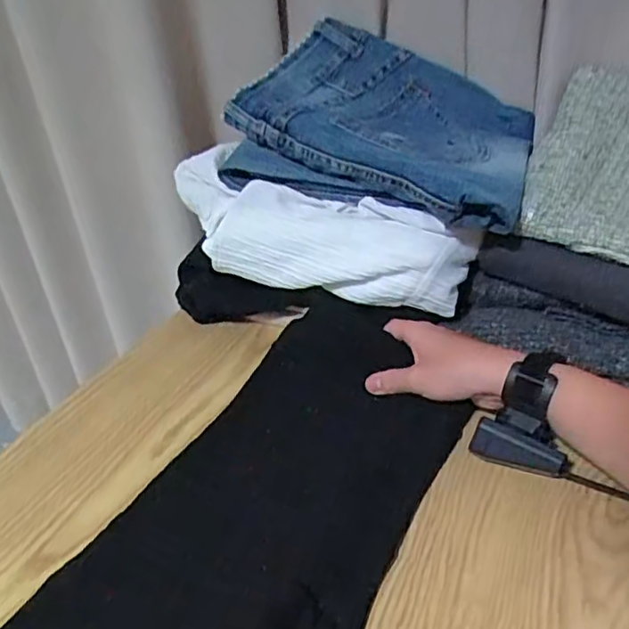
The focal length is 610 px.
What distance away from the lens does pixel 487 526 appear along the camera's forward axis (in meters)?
0.45

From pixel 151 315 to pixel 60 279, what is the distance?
0.16 metres

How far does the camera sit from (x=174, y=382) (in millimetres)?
614

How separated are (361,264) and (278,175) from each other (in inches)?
5.30

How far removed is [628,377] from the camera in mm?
517

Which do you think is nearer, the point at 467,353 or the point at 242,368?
the point at 467,353

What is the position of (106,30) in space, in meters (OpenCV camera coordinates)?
(-0.246, -0.336, 0.720)

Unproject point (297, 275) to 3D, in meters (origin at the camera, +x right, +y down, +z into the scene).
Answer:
(-0.017, -0.038, 0.592)

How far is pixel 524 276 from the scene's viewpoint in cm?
58.1

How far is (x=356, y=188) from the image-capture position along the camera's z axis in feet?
1.91

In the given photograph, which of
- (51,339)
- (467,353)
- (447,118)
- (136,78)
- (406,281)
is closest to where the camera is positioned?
(467,353)

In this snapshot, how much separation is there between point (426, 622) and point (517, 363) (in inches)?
7.85

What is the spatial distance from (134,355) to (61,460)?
5.79 inches

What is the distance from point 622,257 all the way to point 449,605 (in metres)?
0.32

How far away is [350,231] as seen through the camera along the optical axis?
0.58 metres

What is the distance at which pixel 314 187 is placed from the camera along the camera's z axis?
23.88 inches

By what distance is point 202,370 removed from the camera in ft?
2.06

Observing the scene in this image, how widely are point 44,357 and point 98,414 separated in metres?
0.66

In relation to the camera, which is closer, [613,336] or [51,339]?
[613,336]

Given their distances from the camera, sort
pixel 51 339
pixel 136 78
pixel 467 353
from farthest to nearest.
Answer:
pixel 51 339 > pixel 136 78 > pixel 467 353

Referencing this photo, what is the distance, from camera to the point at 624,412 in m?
0.44

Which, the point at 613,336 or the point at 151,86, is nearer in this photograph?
the point at 613,336

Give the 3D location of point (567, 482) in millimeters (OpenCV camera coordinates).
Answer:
(200, 132, 480)
